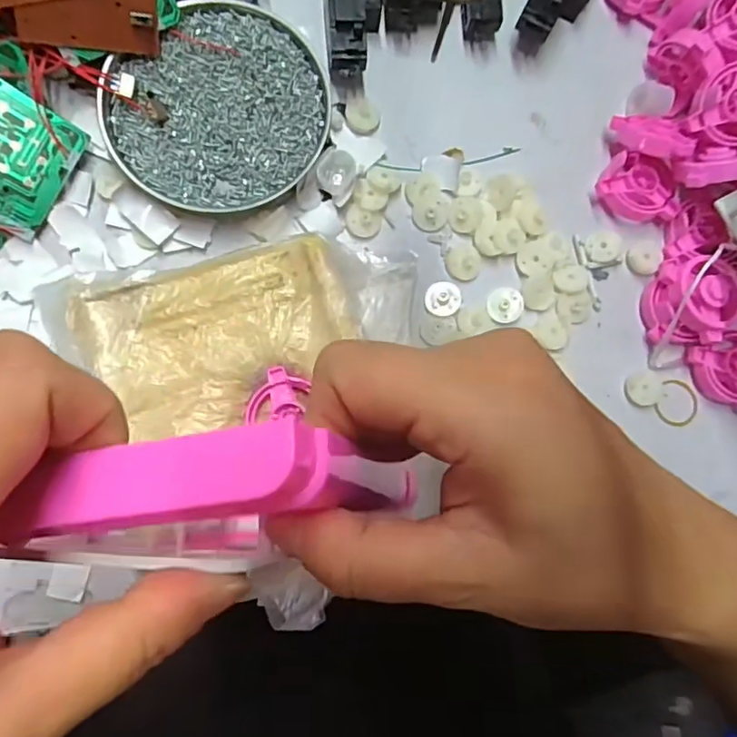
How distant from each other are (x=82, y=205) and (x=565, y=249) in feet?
1.020

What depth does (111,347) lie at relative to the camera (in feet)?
1.034

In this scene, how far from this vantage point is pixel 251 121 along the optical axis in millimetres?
359

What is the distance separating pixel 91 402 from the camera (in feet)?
0.403

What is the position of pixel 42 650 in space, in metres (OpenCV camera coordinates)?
(-0.068, 0.059, 0.118)

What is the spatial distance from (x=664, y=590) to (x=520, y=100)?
0.351 m

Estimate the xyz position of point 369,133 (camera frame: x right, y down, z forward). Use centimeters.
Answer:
(0.1, -15.6, 37.5)

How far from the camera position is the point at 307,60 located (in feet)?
1.169

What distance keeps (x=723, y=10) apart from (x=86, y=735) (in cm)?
63.1

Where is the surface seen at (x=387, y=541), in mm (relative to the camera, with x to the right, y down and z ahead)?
(5, 45, 145)

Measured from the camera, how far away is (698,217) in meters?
0.377

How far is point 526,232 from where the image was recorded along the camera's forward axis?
37.5 cm

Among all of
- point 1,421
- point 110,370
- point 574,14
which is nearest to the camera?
point 1,421

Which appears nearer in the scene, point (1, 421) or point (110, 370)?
point (1, 421)

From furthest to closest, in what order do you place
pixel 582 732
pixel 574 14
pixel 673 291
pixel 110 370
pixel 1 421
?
1. pixel 582 732
2. pixel 574 14
3. pixel 673 291
4. pixel 110 370
5. pixel 1 421

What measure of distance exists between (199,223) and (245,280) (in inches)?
2.26

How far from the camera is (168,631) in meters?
0.129

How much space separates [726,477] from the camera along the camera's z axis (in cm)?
37.5

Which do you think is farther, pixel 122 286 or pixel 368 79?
pixel 368 79

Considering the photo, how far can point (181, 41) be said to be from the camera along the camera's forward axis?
1.152ft

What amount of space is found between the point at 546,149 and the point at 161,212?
261 millimetres

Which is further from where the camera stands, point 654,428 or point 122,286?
point 654,428

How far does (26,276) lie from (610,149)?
39.0cm
